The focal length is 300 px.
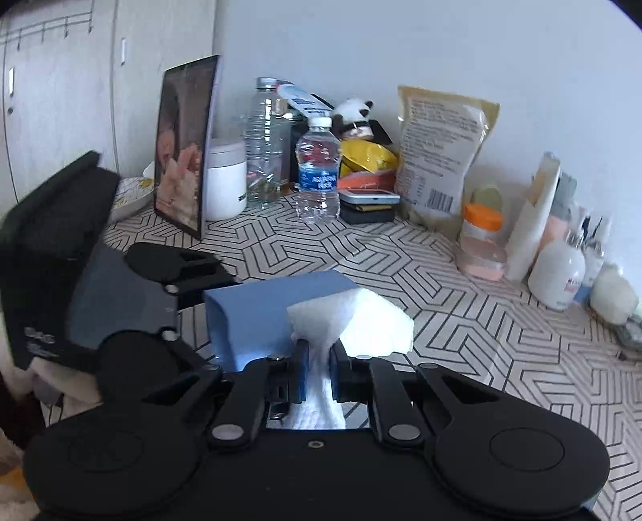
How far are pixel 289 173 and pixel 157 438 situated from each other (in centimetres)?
47.6

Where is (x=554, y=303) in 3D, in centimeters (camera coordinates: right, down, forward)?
(30.0, 3.0, 28.4)

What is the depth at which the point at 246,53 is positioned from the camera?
26.57 inches

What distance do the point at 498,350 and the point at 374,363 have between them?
0.700ft

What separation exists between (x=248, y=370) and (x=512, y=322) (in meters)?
0.299

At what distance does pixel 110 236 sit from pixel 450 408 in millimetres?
483

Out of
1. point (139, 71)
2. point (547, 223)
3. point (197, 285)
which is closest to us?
point (197, 285)

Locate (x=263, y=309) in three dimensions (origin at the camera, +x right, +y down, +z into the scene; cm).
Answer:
(-2.9, 1.7, 16.9)

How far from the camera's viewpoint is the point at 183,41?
2.151 ft

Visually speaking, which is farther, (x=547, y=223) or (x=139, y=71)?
(x=139, y=71)

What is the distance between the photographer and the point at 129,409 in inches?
2.27

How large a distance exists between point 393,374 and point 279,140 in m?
0.432

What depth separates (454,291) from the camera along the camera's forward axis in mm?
312

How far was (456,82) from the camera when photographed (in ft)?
1.342

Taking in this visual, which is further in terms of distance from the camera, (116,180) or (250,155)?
(250,155)

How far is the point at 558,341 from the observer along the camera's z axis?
0.245 metres

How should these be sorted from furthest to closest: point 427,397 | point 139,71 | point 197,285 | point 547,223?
point 139,71, point 547,223, point 197,285, point 427,397

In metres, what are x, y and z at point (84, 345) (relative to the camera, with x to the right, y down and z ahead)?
(-0.097, 0.028, 0.097)

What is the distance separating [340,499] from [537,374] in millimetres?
269

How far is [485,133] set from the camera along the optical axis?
1.062ft

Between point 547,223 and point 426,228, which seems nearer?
point 547,223

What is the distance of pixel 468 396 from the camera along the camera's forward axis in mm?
73

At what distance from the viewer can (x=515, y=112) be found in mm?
361
